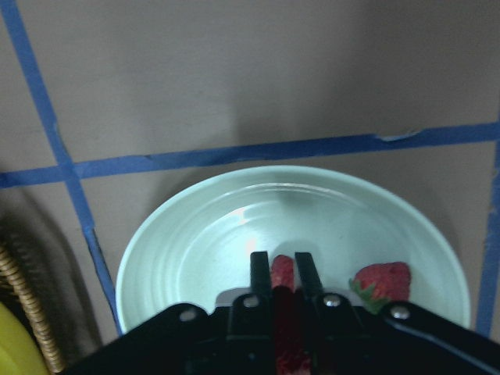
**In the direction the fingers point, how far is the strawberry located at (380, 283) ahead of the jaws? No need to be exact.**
3 cm

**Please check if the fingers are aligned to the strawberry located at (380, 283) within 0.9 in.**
No

